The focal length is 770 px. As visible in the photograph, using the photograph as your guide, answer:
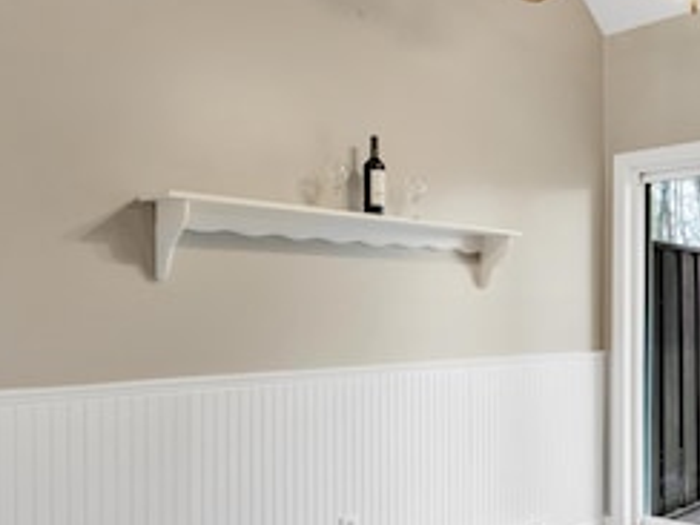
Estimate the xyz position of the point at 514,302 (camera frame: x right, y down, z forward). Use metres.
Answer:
(0.83, 0.20, 3.70)

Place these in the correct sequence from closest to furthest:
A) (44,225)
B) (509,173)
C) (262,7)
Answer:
(44,225) < (262,7) < (509,173)

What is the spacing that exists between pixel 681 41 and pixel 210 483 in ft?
10.3

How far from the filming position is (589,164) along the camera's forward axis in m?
4.15

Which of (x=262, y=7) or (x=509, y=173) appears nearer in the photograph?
(x=262, y=7)

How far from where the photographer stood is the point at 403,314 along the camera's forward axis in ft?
10.7

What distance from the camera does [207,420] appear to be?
2.69 m

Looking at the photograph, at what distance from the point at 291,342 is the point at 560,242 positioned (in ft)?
5.68

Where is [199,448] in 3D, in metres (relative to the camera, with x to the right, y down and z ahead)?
(-0.46, 0.62, 2.67)

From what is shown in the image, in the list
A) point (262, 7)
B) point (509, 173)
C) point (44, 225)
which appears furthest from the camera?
point (509, 173)

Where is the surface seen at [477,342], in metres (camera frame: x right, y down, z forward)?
(0.61, 0.38, 3.52)

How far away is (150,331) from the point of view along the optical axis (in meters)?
2.61

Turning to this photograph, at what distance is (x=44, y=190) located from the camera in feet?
8.05

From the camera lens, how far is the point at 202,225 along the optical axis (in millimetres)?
2692

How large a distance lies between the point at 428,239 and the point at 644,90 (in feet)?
5.56

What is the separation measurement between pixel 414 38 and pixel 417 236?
2.83 feet

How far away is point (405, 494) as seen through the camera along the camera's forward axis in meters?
3.18

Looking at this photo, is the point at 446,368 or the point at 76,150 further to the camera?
the point at 446,368

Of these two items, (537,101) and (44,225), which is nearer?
(44,225)

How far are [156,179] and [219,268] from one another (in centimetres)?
35

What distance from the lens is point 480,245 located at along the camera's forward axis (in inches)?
138

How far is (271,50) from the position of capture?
9.63 ft

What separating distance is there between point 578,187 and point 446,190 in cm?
105
